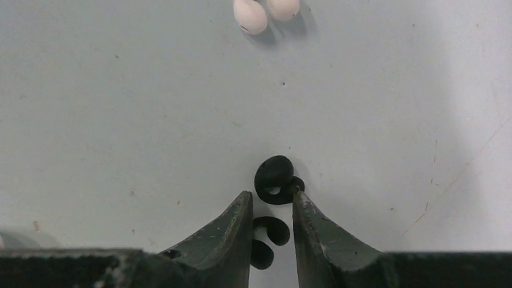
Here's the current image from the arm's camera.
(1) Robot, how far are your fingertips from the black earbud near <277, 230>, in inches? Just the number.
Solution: 0.9
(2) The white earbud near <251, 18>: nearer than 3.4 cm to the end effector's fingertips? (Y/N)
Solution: N
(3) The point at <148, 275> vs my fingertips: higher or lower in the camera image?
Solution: lower
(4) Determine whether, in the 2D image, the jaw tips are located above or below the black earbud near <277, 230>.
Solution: above
